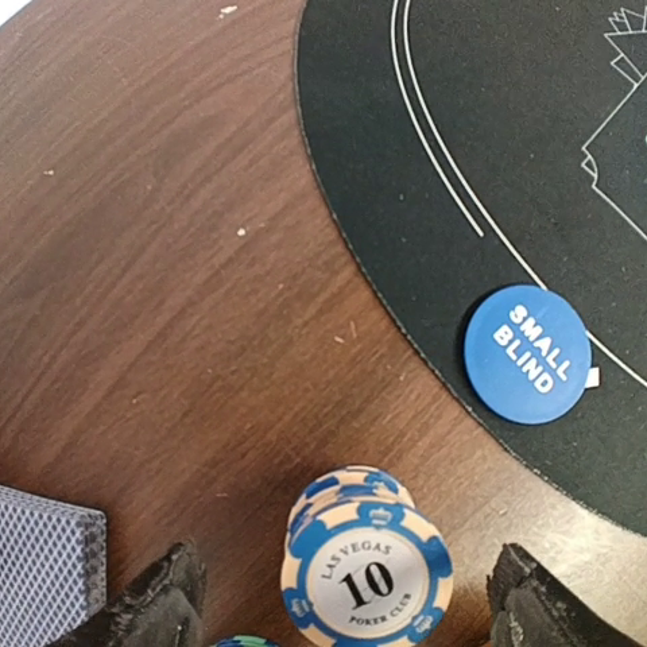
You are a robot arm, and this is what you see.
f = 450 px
Does the grey-backed deck at <33, 560> lie on the left-hand or right-hand side of the gripper? -> Left.
hand lined up w/ the blue disc at <527, 353> to within 0.039 m? Write 1 for yes and 0 for no. -> 0
Give me the depth of the grey-backed deck at <33, 560>. -> Roughly 0.125 m.
Looking down the gripper's axis, how far ahead of the tips is the blue disc at <527, 353>? -> Roughly 0.070 m.
In the wrist-mounted camera's picture, how far above or below the tool's aim does the grey-backed deck at <33, 560> appear? -> Down: 0.039 m.
